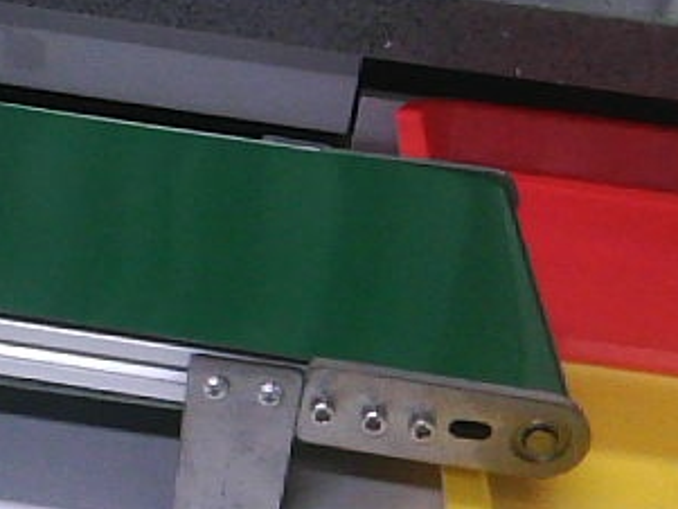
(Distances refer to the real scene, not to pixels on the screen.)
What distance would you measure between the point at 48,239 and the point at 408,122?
0.290 metres

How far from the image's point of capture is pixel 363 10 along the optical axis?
23.13 inches

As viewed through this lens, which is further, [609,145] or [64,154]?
[609,145]

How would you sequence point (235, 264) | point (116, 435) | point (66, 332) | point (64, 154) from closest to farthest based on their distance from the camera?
point (66, 332) → point (235, 264) → point (116, 435) → point (64, 154)

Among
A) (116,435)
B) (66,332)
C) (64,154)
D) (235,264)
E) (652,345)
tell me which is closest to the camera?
(66,332)

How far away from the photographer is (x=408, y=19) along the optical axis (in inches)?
23.20

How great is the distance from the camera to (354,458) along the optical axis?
38.9cm

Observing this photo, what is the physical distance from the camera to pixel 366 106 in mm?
636

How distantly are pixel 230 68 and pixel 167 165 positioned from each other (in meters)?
0.219

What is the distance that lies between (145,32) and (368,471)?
319 mm

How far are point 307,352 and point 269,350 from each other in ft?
0.036

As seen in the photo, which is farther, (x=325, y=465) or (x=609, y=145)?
(x=609, y=145)

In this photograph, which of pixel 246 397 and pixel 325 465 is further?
pixel 325 465

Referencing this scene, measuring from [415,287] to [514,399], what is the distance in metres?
0.061

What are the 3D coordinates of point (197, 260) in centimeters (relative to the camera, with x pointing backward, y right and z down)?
(-35.5, -4.5, 0.2)

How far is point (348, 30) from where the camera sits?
1.946ft

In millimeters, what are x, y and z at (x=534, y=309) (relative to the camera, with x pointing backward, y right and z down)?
(-362, 61, 18)

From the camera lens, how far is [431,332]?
340mm

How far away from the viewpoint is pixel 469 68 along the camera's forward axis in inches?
23.64

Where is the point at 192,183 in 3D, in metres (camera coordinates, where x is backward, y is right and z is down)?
(-0.404, -0.053, -0.026)

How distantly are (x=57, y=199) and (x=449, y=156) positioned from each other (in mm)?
302

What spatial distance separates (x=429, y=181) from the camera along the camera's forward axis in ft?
1.437

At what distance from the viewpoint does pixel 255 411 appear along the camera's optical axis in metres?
0.318
